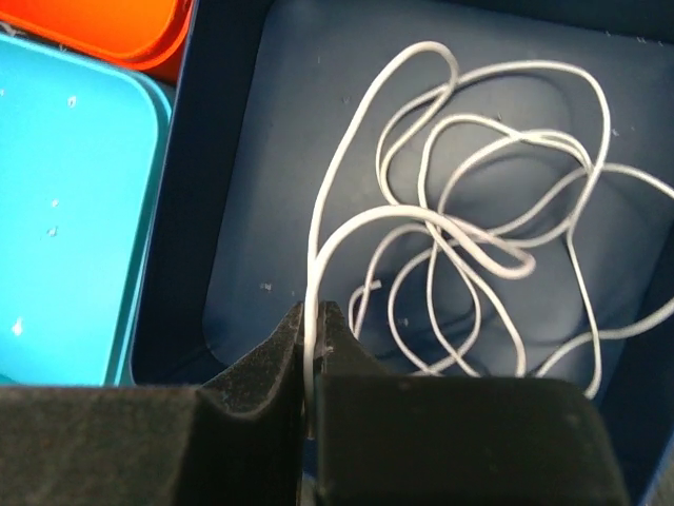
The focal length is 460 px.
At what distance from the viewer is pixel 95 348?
246 millimetres

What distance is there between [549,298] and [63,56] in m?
0.209

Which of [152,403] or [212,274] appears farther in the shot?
[212,274]

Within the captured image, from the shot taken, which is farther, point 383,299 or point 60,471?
point 383,299

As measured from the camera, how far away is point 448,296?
0.647ft

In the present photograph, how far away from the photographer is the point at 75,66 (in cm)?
22.9

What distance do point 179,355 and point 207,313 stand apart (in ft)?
0.092

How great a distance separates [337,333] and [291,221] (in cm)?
10.7

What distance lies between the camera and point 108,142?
22.9 cm

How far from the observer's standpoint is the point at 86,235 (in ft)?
0.784

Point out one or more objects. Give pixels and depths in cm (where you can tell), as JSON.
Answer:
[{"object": "white cable", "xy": [480, 248]}, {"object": "navy tray", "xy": [228, 158], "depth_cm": 20.6}]

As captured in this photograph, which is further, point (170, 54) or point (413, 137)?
point (413, 137)

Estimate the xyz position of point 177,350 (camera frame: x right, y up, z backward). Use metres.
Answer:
(-0.072, -0.044, -0.204)

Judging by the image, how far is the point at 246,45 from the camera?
7.62 inches

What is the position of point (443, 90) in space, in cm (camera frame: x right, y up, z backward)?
(4.4, 6.7, -18.7)

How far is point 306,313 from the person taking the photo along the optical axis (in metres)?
0.128

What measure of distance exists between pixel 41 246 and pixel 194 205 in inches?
4.67

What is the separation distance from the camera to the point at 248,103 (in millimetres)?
209
